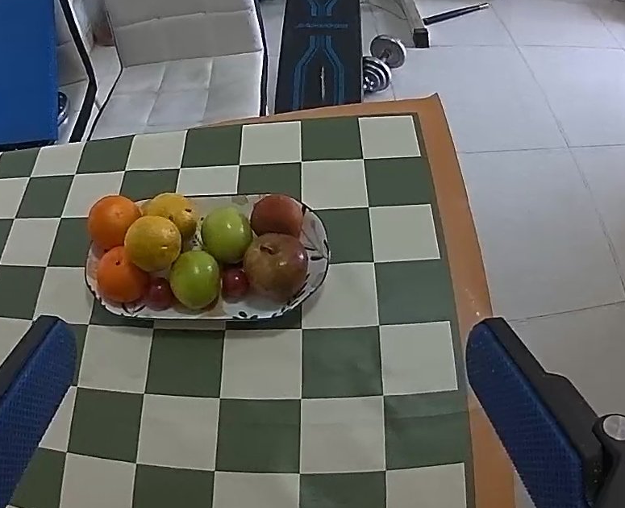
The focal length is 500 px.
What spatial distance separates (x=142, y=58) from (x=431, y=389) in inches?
43.78

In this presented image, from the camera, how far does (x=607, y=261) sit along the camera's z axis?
1292 mm

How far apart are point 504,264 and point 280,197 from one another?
98.5 centimetres

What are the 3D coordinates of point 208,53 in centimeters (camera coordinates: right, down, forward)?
(-26.4, -51.0, 118.0)

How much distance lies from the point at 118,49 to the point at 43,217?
0.759m

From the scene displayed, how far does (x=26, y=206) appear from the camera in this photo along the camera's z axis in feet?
1.967

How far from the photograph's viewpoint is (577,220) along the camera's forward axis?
1372 millimetres

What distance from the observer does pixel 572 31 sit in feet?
6.103

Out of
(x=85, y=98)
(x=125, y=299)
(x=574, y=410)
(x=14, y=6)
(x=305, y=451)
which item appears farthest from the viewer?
(x=85, y=98)

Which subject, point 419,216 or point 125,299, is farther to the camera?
point 419,216

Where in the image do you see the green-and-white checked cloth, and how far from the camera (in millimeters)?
[240, 440], 445 millimeters

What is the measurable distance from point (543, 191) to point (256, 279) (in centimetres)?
125.2

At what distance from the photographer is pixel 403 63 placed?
167.7 centimetres

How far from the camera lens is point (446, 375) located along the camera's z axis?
468 mm

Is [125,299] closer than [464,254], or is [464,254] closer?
[125,299]

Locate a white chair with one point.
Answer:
(184,13)

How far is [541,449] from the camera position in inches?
3.29

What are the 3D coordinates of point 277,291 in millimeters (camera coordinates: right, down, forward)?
(-33, 36, 475)

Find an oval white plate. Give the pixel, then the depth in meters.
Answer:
[317, 279], 0.501 meters

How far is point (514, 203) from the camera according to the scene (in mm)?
1418
